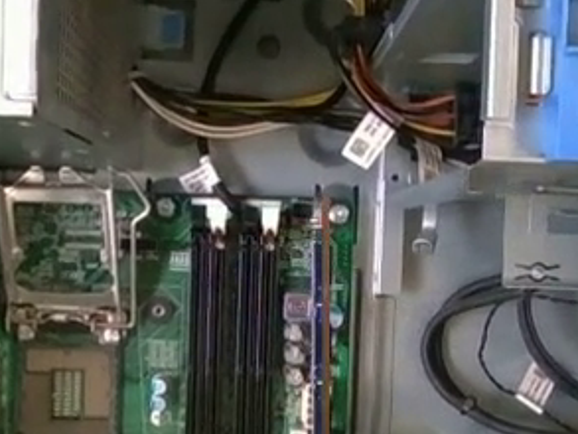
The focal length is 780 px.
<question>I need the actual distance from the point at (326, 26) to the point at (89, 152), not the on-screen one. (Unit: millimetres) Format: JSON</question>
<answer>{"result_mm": 130}</answer>
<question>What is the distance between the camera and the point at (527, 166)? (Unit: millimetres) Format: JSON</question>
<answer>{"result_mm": 189}</answer>
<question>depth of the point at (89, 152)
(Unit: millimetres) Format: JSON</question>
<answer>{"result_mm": 258}</answer>
